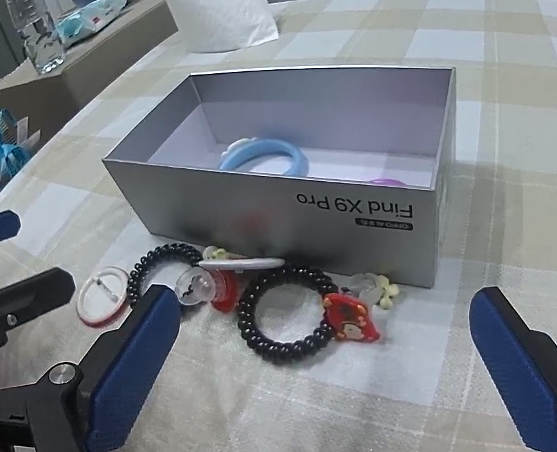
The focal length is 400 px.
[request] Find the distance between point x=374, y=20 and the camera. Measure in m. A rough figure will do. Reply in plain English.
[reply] The depth of point x=374, y=20 is 0.41 meters.
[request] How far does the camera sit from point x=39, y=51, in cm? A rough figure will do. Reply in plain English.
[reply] In camera coordinates, point x=39, y=51 has a depth of 49 centimeters.
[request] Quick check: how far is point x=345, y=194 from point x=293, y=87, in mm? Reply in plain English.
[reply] In the real scene, point x=345, y=194 and point x=293, y=87 are separated by 114 millimeters, point to point.
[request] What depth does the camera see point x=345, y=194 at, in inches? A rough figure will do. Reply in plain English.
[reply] From where the picture was taken, point x=345, y=194 is about 6 inches away.
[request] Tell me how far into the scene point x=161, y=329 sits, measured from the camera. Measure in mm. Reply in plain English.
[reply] The z-distance from the camera to point x=161, y=329 is 101 millimeters.
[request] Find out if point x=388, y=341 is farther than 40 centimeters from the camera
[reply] no
